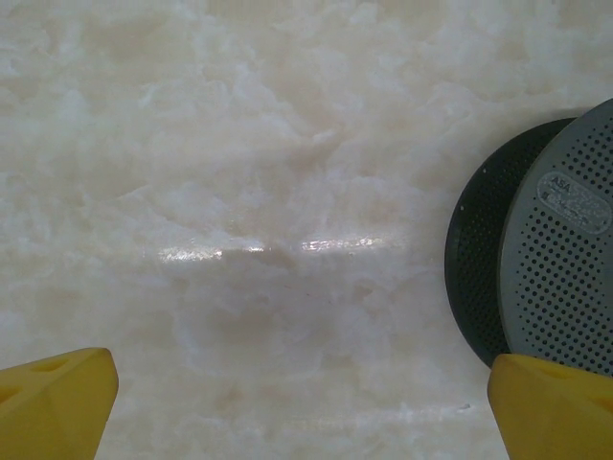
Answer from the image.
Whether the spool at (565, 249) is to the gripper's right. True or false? true
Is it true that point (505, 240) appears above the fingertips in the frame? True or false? true
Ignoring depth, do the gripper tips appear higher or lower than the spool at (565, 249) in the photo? lower
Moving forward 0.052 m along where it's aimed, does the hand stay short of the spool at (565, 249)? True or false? true
